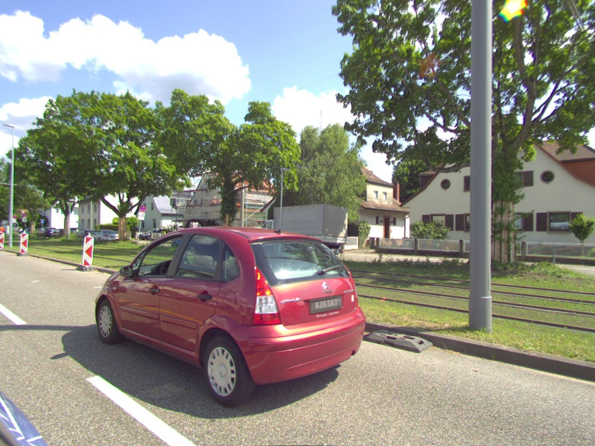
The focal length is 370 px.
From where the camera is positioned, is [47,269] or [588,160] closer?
[47,269]

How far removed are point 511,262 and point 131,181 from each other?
3216 cm

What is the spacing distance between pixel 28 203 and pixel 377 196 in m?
55.9

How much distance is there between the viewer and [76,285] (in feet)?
31.7

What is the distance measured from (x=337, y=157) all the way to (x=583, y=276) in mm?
19536

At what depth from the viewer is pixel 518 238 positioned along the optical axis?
13324 millimetres

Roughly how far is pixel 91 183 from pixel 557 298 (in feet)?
120

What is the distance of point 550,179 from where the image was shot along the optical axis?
25.4m

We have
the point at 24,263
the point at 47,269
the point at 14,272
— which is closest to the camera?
the point at 14,272

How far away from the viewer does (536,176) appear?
24.4 metres

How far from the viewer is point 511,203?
528 inches

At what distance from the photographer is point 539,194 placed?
79.6ft

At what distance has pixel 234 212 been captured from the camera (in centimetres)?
2466

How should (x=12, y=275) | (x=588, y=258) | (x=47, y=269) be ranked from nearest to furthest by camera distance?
1. (x=12, y=275)
2. (x=47, y=269)
3. (x=588, y=258)

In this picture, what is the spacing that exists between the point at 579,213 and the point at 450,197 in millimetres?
8056

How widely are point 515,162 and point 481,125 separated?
10.1 m

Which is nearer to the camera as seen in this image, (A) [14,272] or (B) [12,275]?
(B) [12,275]

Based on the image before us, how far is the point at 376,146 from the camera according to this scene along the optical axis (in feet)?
62.1

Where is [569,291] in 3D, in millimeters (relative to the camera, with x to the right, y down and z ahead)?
(6966, 1697, 9473)

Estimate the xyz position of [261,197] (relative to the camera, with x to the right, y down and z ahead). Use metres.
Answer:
(-4.39, -3.14, 46.01)

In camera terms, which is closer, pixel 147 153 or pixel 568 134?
pixel 568 134

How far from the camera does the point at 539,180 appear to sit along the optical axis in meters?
24.3

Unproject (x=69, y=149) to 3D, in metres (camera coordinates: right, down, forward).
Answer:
(-20.77, -6.50, 33.84)
